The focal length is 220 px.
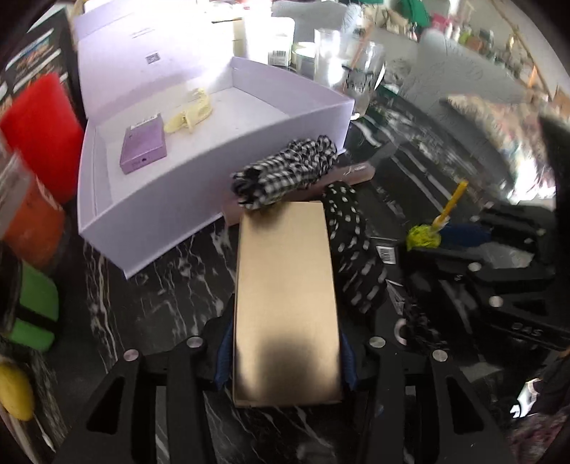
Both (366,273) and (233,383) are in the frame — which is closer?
(233,383)

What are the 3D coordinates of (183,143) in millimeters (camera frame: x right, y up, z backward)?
(-105, 94, -202)

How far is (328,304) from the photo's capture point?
0.300ft

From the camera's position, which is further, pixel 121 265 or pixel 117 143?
pixel 117 143

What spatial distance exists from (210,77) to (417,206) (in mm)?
311

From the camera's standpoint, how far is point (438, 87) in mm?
363

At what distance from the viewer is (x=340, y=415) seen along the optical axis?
0.090 m

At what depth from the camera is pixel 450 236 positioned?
0.130 m

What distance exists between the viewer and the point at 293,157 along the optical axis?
127 mm

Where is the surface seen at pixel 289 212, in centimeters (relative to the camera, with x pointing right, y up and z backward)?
(0.2, 1.1, -11.6)

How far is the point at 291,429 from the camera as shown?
3.36 inches

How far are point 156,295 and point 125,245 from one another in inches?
1.51

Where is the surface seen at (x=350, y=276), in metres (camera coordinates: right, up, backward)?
(0.034, -0.023, -0.109)

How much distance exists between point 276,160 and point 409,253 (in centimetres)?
10.2

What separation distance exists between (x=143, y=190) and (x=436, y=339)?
0.671 ft

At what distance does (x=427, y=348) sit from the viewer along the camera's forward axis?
110mm

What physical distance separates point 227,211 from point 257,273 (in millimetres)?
65

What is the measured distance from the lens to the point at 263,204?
10.9cm

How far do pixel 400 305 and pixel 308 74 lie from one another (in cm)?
34.9

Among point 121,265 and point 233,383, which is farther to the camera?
point 121,265

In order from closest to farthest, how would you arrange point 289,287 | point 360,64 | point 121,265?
1. point 289,287
2. point 121,265
3. point 360,64

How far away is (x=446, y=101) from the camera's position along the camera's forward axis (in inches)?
12.76

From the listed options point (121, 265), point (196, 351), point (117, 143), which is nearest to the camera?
point (196, 351)
